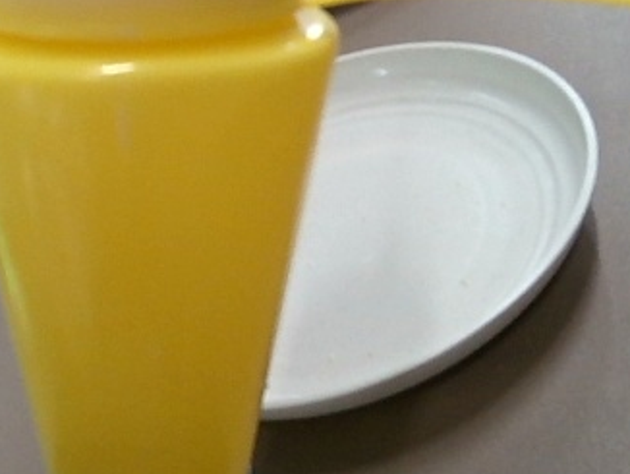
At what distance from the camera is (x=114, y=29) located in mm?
60

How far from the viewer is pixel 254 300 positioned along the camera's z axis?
3.00 inches

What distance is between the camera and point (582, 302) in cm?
24.0

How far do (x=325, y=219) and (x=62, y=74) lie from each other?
0.247 metres

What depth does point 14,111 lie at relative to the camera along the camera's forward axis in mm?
60

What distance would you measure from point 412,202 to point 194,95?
0.237 metres

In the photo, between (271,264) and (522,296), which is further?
(522,296)

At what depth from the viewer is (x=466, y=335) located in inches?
8.15

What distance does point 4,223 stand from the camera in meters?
0.066

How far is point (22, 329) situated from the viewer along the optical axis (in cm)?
7.3

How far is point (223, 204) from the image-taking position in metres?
0.068

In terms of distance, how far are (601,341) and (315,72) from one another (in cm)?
18.4

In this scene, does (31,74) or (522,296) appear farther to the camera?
(522,296)

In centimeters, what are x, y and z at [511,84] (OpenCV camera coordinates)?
(7.6, -6.0, 30.5)

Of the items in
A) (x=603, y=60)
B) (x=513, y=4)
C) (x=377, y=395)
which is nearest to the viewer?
(x=377, y=395)

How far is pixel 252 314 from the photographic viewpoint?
0.077 m

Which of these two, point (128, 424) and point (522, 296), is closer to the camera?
point (128, 424)

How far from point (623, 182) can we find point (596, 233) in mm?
26

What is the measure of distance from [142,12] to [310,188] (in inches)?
10.37

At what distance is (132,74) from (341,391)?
0.159 metres

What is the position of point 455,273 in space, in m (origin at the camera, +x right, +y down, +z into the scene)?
(0.046, 0.012, 0.258)

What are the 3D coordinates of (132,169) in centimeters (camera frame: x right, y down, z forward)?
(-1.6, -0.6, 6.3)

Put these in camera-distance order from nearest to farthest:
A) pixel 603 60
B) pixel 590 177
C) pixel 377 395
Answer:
pixel 377 395 < pixel 590 177 < pixel 603 60
